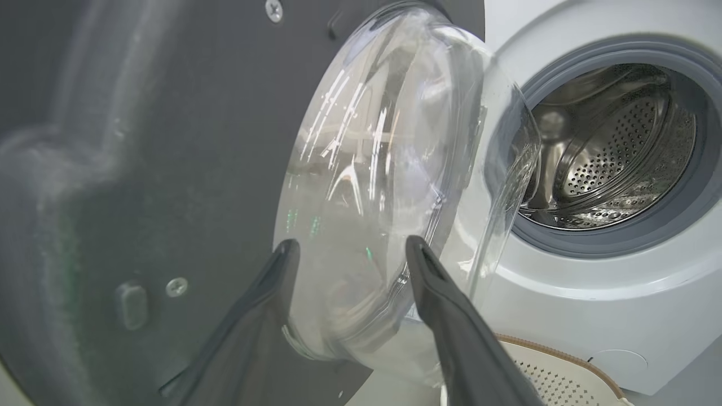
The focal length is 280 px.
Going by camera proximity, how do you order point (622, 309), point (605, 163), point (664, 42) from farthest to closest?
point (605, 163)
point (622, 309)
point (664, 42)

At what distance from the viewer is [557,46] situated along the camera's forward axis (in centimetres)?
33.8

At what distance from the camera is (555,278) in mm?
483

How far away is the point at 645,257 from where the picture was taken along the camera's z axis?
0.41 meters

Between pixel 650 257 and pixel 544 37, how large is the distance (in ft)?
1.22

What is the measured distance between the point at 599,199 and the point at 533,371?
423mm

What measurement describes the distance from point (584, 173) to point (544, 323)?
0.36 metres

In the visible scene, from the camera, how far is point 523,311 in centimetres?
51.4

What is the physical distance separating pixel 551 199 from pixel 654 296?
30.5 centimetres

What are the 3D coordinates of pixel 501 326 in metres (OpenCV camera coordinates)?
(0.281, 0.257, 0.545)

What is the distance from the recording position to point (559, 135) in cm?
63.1

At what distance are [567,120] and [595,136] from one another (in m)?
0.07

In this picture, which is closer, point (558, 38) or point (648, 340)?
point (558, 38)

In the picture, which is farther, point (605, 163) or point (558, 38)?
point (605, 163)

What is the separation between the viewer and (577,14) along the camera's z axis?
317 mm

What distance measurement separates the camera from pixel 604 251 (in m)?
0.43

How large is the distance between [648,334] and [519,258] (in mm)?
250

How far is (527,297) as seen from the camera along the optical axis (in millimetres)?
497

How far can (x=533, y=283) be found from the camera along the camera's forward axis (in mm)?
494

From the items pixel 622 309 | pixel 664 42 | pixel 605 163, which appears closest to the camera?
pixel 664 42

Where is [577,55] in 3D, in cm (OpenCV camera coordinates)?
(27.1, -17.3, 33.5)

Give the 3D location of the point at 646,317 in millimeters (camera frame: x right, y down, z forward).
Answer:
(474, 199, 436)

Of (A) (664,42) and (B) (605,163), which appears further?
(B) (605,163)
